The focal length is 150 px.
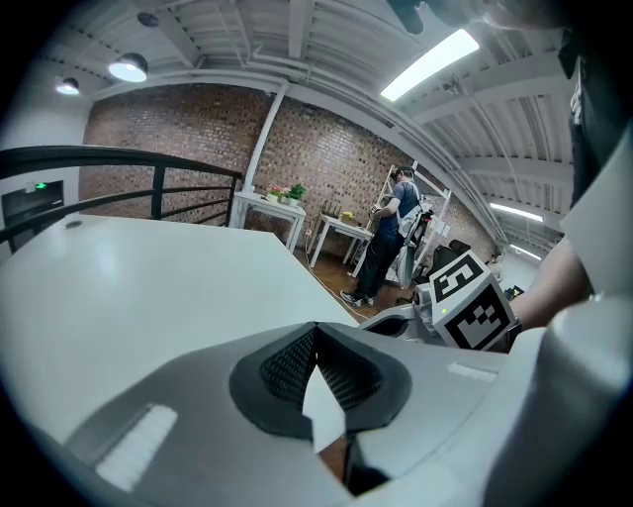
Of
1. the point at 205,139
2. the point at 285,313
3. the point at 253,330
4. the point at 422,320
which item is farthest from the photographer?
the point at 205,139

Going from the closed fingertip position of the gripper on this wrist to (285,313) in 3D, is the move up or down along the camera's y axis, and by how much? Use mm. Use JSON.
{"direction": "down", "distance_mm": 54}

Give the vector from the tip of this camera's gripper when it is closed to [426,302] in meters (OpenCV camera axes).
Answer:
(0.112, 0.002, 0.028)

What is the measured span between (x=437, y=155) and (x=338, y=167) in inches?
75.43

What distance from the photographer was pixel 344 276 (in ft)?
7.462

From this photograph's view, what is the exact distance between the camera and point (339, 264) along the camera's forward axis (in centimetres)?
259.2

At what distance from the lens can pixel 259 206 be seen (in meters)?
1.545

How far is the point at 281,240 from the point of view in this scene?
97.53 inches

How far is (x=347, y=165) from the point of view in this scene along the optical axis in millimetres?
2226

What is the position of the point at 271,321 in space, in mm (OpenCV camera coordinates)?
(-73, 110, 220)

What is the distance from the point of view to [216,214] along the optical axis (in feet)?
5.494

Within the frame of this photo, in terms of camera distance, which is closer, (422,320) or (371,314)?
(422,320)

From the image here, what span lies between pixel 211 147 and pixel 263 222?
4.871 ft

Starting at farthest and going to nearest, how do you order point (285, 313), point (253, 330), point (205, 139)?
point (205, 139) > point (285, 313) > point (253, 330)

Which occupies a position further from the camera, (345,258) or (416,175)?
(345,258)

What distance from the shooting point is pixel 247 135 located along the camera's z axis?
1.798 metres

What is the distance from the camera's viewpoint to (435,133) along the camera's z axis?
6.275ft

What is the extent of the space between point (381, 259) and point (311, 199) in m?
1.452

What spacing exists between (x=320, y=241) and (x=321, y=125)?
182.2 cm

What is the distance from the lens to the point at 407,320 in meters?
0.153

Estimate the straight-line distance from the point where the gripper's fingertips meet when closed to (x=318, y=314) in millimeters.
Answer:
175

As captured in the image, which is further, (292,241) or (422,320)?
(292,241)

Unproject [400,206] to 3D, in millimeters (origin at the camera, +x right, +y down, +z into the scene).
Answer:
(881, -485, 1442)

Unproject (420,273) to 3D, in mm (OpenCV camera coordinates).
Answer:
(1616, 341, 2058)

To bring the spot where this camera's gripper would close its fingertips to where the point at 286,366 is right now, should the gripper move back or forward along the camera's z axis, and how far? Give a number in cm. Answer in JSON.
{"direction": "back", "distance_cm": 3.9}

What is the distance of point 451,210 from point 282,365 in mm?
4557

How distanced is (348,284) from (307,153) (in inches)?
81.64
